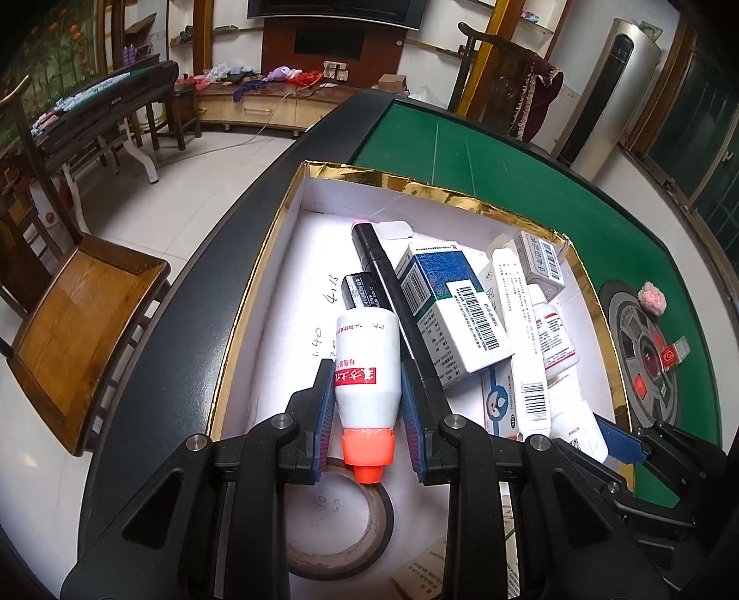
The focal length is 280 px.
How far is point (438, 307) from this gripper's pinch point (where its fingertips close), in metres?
0.047

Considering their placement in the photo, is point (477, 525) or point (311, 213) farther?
point (311, 213)

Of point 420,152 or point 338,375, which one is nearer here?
point 338,375

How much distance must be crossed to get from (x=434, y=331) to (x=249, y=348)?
0.088 m

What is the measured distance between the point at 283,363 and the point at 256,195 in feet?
0.464

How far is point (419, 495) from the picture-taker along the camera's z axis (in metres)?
0.112

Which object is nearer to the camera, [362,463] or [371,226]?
[362,463]

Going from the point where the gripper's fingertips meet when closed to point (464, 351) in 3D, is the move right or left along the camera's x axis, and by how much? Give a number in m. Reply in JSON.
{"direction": "right", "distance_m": 0.045}

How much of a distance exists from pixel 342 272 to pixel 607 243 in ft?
1.371

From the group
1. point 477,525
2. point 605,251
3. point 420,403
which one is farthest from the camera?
point 605,251

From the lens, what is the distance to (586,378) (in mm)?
160

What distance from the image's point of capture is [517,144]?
1.380 feet

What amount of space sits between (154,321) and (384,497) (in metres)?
0.154

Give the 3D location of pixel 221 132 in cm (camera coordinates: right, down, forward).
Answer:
(-109.4, -128.2, 167.4)

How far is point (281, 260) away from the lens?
0.163 meters

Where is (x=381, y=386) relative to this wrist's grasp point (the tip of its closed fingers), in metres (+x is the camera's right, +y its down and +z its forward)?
(0.006, -0.004, -0.029)

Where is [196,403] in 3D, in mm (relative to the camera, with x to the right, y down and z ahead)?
(-84, 51, 117)

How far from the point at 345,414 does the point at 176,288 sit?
0.128 meters

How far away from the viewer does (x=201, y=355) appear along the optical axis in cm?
13.1

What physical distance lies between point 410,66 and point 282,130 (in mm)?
1038

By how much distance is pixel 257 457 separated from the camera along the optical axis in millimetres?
62

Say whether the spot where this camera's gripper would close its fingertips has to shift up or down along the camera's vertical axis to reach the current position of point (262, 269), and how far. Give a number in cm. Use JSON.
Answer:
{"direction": "up", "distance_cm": 4.9}

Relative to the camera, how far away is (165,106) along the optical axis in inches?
55.87

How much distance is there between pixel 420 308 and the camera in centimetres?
14.6

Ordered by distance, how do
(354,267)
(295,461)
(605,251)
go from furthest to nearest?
(605,251), (354,267), (295,461)

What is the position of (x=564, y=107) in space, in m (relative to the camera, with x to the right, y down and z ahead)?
(1.396, -1.370, 1.286)

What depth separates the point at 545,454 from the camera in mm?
58
